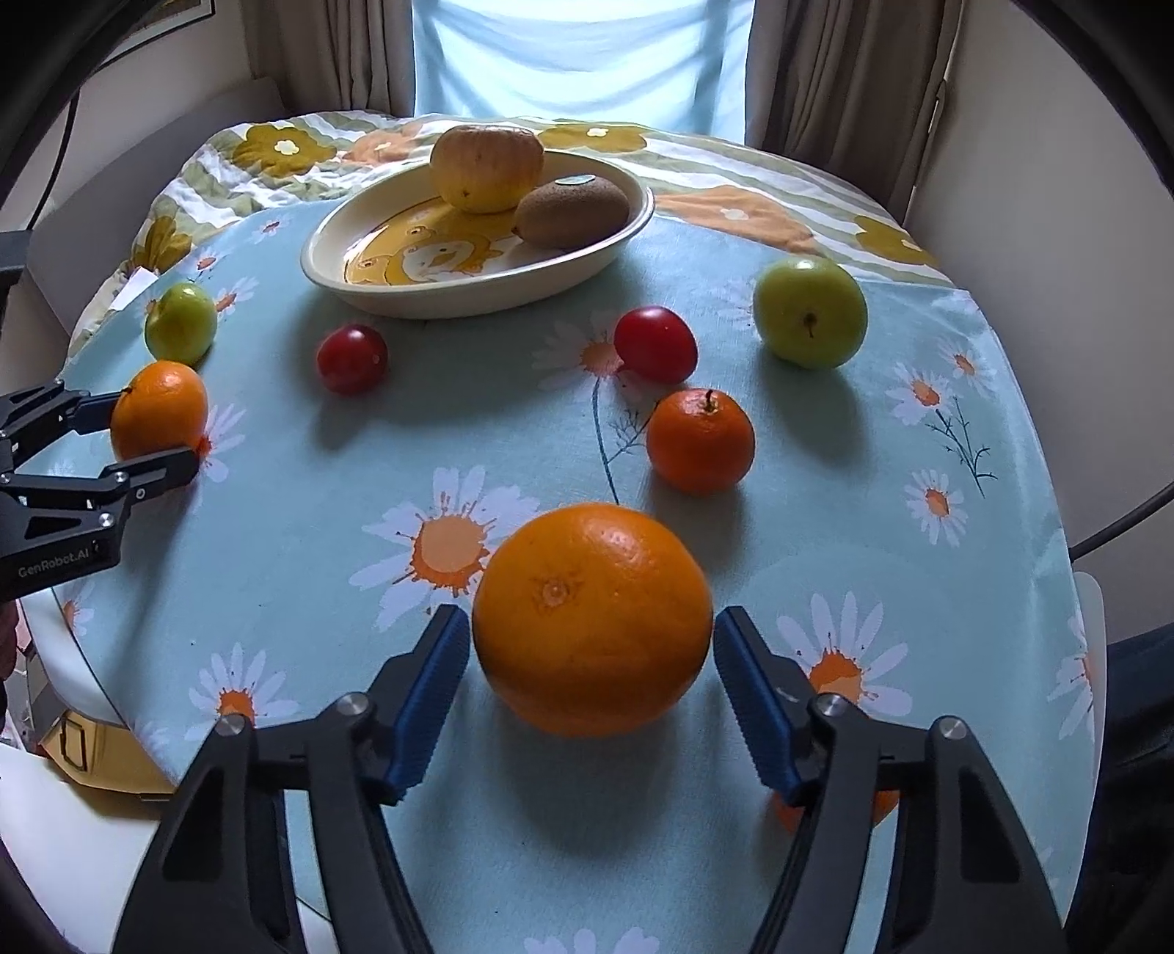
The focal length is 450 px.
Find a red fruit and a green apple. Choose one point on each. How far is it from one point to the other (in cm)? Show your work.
Red fruit: pixel (654, 339), depth ~ 16.4 cm
Green apple: pixel (808, 306), depth ~ 15.9 cm
Offset in the image plane ~ 6.9 cm
Depth offset = 16.4 - 15.9 = 0.5 cm
Straight-line distance = sqrt(offset in the image plane**2 + depth offset**2) = sqrt(6.9**2 + 0.5**2) = 6.9 cm
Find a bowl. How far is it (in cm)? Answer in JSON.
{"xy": [532, 273], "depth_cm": 16.2}
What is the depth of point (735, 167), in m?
0.745
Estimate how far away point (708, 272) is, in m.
0.227
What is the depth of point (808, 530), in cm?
15.0
